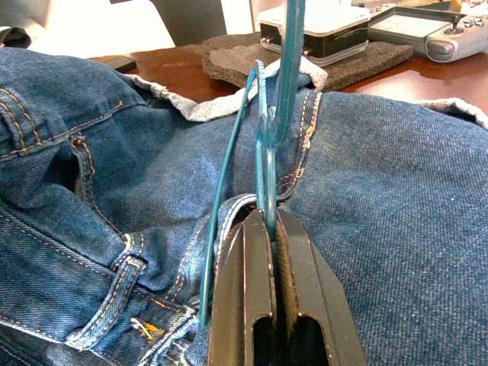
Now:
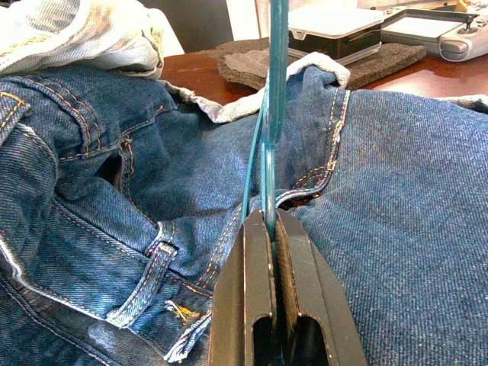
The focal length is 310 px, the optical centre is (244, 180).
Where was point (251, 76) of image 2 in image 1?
[234, 73]
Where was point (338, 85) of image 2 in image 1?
[314, 87]
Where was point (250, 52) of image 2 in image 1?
[236, 48]
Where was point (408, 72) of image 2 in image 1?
[394, 72]
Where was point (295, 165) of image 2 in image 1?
hidden
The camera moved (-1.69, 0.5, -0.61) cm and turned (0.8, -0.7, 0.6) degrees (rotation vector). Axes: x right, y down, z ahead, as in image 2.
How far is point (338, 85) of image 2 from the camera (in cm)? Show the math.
In image 1: (314, 87)
Lens distortion: small
With the camera's turn undone = (314, 87) rotated by (-0.8, 0.7, -0.6) degrees = (317, 91)
Disparity in x = 317 - 338 = -21 px
Pixels from centre = 317 - 244 = 73 px
Depth = (focal length * move right - pixels from centre * move ahead) / disparity = (310 * (-1.69) - 73 * (-0.61)) / (-21) = (-523.9 - (-44.53)) / (-21) = -479.37 / (-21) = 22.8 cm
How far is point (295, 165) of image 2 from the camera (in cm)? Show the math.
In image 1: hidden, so can't triangulate
Depth ~ 17.5 cm
